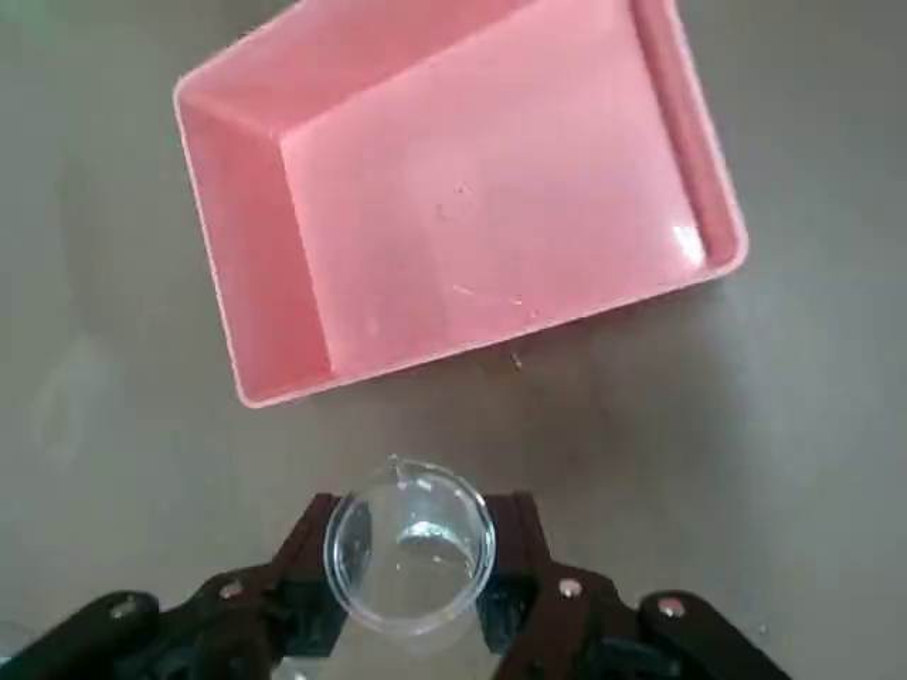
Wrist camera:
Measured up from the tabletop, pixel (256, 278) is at 2.6 in.
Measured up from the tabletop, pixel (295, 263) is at 0.7 in.
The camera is 15.3 in above the tabletop.
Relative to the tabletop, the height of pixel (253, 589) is 12.2 in.
